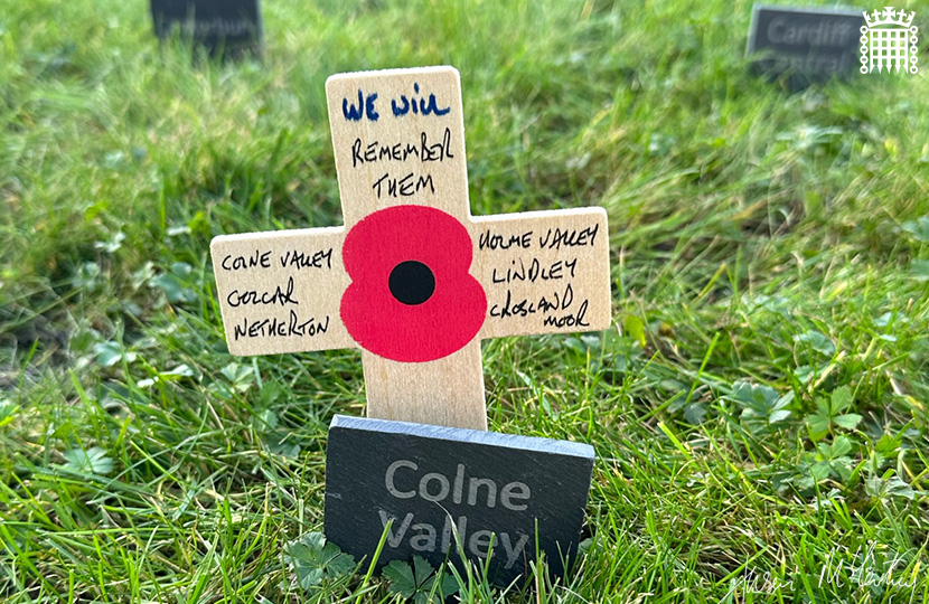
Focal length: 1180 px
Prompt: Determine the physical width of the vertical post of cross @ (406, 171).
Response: 0.8 inches

